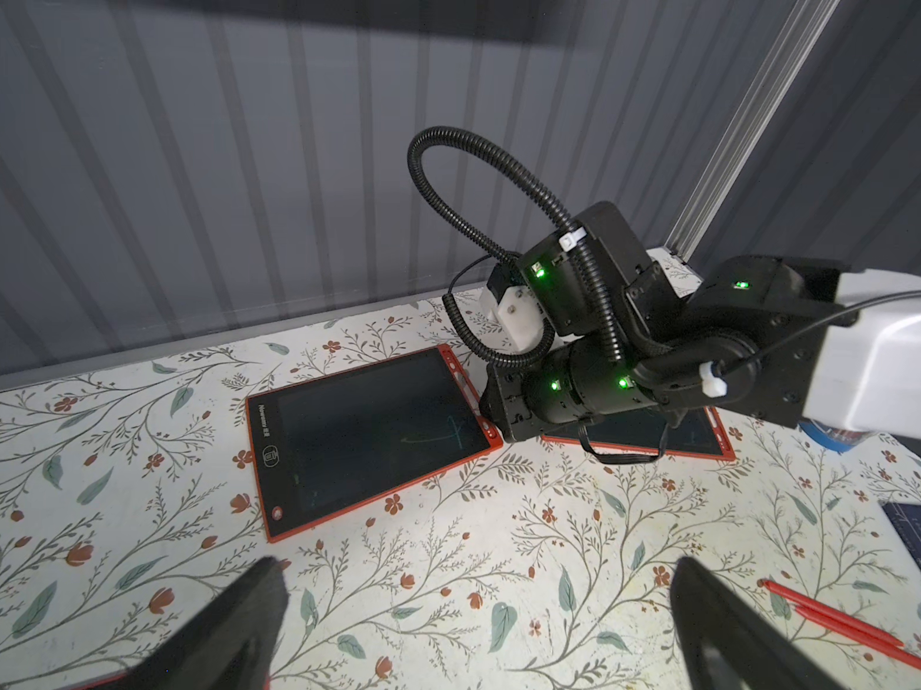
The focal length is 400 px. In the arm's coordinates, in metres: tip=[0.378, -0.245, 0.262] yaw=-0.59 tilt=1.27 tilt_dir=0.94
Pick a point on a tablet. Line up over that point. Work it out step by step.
Tablet: pixel (355, 432)
Where the gripper would land: below the image
Error right in the image ≈ -0.085 m
Error up in the image ≈ 0.193 m
Image right, in the arm's axes = (cos(yaw), sin(yaw)) = (cos(-0.59), sin(-0.59)) = (0.831, -0.556)
Image up, in the arm's axes = (-sin(yaw), cos(yaw)) = (0.556, 0.831)
Move = error right × image right + error up × image up = -0.085 × (0.831, -0.556) + 0.193 × (0.556, 0.831) = (0.037, 0.208) m
Goal = tip + move = (0.378, -0.245) + (0.037, 0.208) = (0.415, -0.037) m
Length of the move = √(0.037² + 0.208²) = 0.211 m
Lined up before the move (within 0.02 m)? 0.211 ≥ 0.02, so no
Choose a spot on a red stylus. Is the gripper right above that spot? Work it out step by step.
Red stylus: pixel (775, 586)
Where the gripper would land: below the image
Error right in the image ≈ 0.305 m
Error up in the image ≈ 0.084 m
Image right, in the arm's axes = (cos(yaw), sin(yaw)) = (cos(-0.59), sin(-0.59)) = (0.831, -0.556)
Image up, in the arm's axes = (-sin(yaw), cos(yaw)) = (0.556, 0.831)
Move = error right × image right + error up × image up = 0.305 × (0.831, -0.556) + 0.084 × (0.556, 0.831) = (0.300, -0.100) m
Goal = tip + move = (0.378, -0.245) + (0.300, -0.100) = (0.678, -0.345) m
Length of the move = √(0.300² + (-0.100)²) = 0.316 m
Lined up (within 0.02 m)? 0.316 ≥ 0.02, so no
